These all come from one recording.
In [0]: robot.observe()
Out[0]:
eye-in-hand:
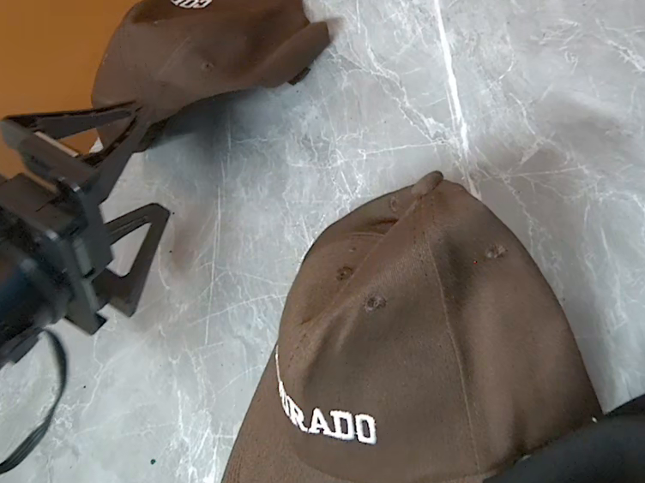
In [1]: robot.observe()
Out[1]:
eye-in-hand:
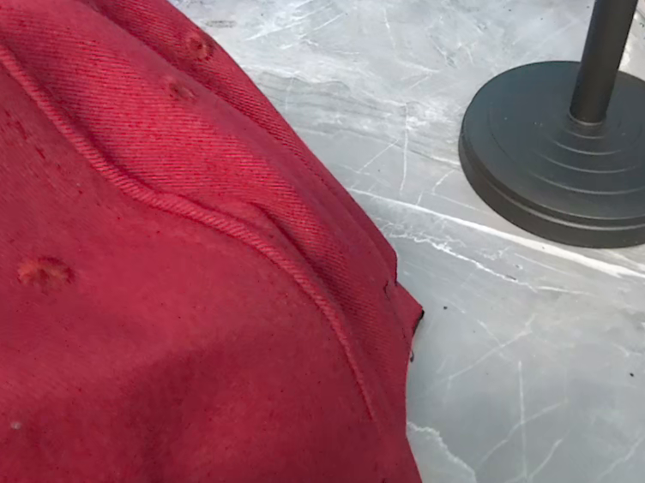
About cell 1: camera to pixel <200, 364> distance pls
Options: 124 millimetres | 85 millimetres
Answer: 124 millimetres
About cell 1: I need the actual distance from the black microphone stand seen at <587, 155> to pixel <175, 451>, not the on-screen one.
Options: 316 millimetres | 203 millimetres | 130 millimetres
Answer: 203 millimetres
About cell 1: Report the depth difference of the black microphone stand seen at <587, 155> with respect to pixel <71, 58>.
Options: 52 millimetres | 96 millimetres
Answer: 96 millimetres
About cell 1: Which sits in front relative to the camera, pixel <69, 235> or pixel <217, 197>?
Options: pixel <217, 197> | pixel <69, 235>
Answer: pixel <69, 235>
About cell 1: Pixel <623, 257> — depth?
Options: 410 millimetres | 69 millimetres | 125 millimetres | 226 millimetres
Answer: 226 millimetres
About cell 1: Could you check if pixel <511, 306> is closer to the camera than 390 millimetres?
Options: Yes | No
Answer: Yes
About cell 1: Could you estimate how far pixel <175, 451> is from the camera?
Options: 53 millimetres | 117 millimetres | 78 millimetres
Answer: 117 millimetres
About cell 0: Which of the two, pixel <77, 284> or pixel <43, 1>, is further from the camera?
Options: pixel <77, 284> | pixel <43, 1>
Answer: pixel <43, 1>
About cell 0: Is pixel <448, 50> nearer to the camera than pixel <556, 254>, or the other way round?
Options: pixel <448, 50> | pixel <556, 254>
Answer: pixel <556, 254>
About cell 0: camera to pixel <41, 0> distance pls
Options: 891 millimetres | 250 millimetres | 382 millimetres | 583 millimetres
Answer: 583 millimetres
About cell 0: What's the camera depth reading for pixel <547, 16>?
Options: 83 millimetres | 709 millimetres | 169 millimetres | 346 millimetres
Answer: 346 millimetres
